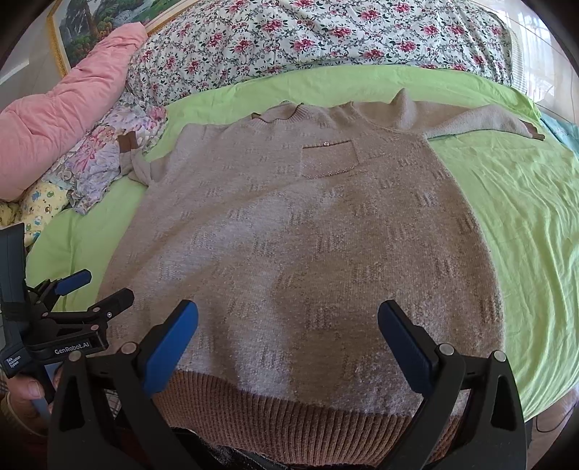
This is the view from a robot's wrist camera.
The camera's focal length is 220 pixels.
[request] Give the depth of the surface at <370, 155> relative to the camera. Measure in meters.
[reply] That's 0.264 meters.
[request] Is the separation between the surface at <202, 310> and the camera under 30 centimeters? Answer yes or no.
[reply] yes
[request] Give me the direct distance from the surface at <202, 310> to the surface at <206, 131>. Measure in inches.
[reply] Approximately 16.7 inches.
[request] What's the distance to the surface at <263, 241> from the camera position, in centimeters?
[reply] Maybe 22.0 centimeters.
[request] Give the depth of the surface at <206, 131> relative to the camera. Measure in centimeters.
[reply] About 44.5 centimeters.
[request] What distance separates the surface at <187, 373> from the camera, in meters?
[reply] Roughly 0.148 meters from the viewpoint.
